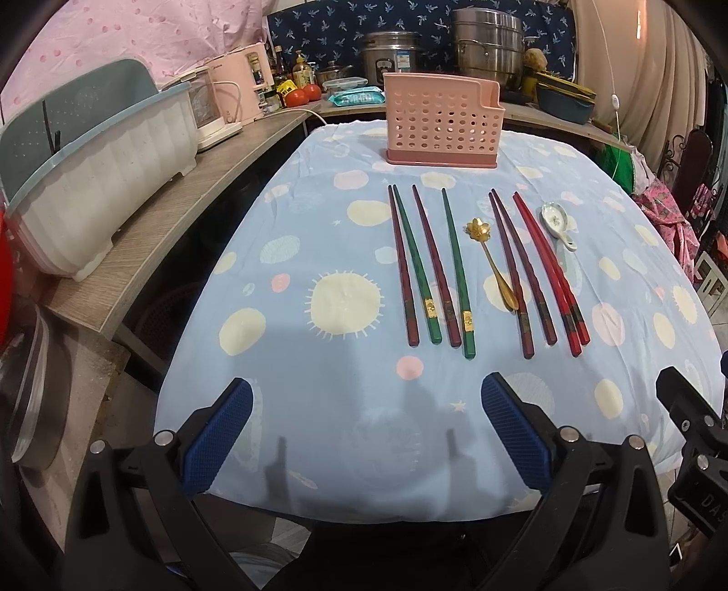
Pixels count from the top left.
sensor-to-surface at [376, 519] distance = 12.8 centimetres
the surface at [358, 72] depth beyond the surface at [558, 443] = 92.4 centimetres
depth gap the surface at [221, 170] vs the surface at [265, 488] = 24.4 centimetres
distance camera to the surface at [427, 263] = 26.0 centimetres
